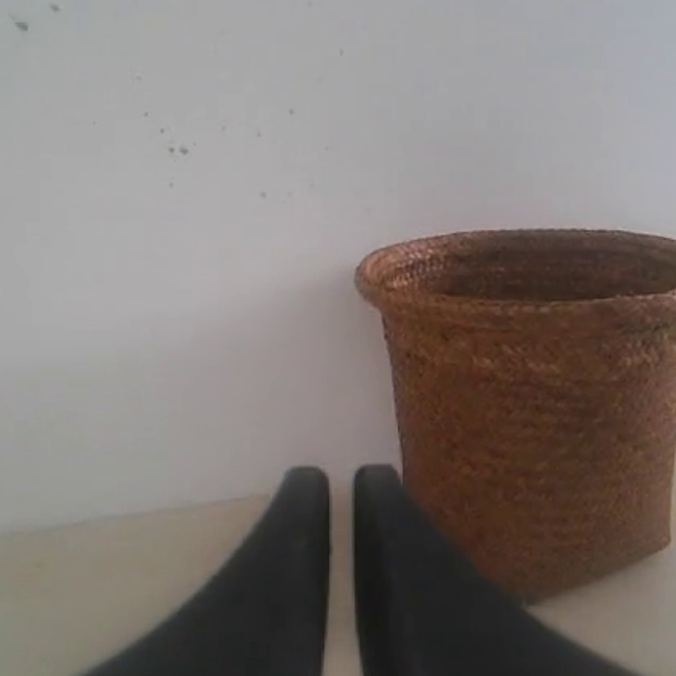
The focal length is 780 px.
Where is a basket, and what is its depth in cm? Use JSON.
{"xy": [536, 342], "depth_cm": 48.2}
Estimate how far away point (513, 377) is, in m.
0.499
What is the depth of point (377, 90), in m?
0.639
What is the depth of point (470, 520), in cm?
56.8
